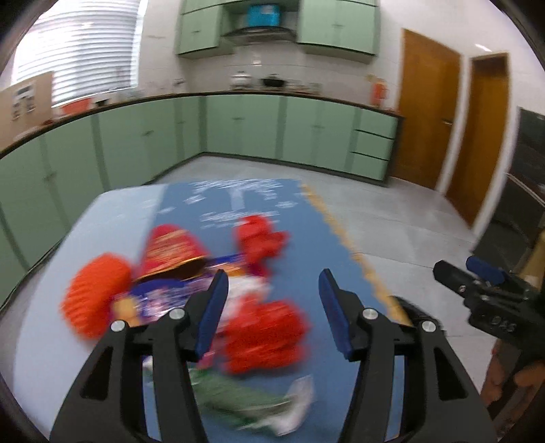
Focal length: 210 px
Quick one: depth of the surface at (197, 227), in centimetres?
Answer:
33.8 centimetres.
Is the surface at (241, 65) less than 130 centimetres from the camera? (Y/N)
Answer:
N.
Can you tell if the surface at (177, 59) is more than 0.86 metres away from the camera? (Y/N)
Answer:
Y.
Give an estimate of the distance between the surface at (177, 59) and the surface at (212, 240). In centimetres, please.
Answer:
289.9 centimetres.
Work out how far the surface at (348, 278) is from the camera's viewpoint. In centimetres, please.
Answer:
26.9 centimetres.
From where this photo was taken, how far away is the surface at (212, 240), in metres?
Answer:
0.312 metres.
